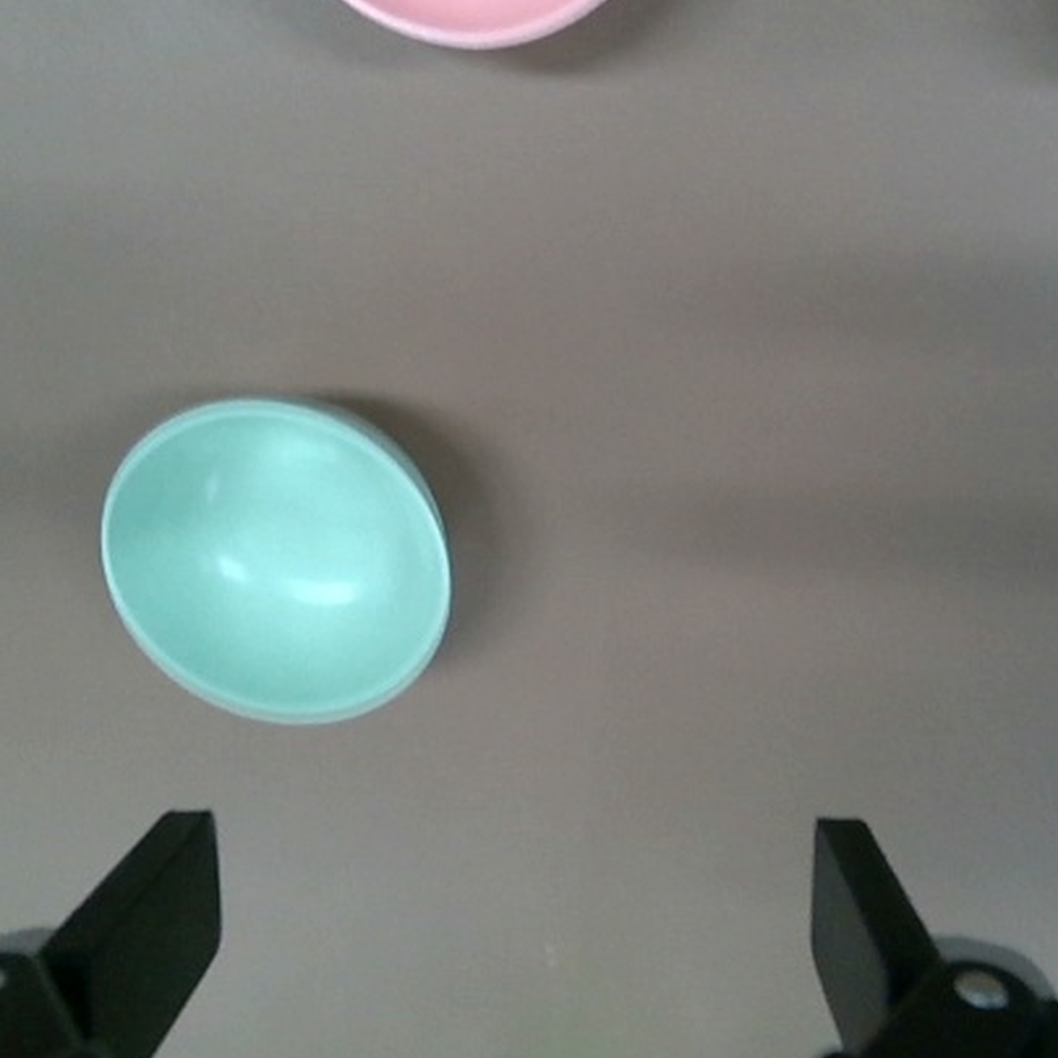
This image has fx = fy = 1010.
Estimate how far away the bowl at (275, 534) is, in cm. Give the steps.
Physical size ≈ 13.8 cm
Edges: (103, 561), (448, 561)
Size in the image = 448 - 103 = 345 px
Depth = focal length × physical size / size in the image = 1010 × 13.8 / 345 = 40.4 cm
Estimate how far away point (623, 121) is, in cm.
37.6
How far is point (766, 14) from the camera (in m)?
0.360
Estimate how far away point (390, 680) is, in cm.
41.8
